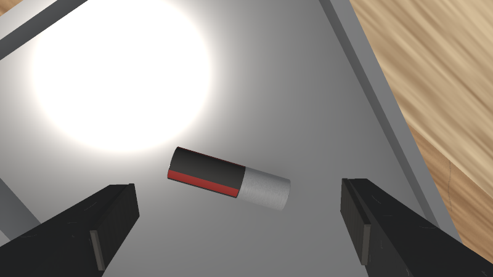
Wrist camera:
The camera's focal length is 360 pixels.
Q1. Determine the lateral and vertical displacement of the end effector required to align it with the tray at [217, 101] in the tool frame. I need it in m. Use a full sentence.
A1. The horizontal and vertical correction to target the tray is 0.017 meters to the left and 0.013 meters up.

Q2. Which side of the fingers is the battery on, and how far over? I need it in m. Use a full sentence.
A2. Seen from the wrist camera, the battery is offset from the fingertips by 0.010 meters to the left.

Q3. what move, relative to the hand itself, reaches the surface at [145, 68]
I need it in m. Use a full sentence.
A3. In the end effector's own frame, reaching the surface at [145, 68] takes a move of 0.054 meters to the left, 0.030 meters up and 0.086 meters forward.

